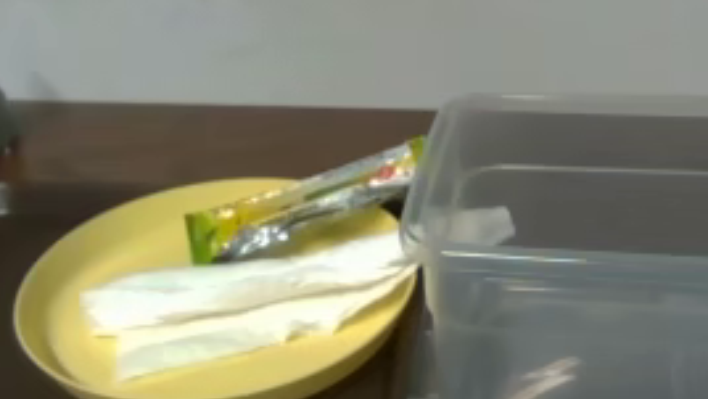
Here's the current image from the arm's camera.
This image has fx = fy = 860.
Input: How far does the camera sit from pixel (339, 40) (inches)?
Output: ~24.1 in
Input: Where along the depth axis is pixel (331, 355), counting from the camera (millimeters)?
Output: ~369 mm
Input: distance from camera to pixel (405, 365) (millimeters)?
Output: ~355 mm
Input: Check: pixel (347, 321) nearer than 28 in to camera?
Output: Yep
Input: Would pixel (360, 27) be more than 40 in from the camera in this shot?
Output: Nope
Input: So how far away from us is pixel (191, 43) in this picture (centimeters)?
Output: ~63.7 cm
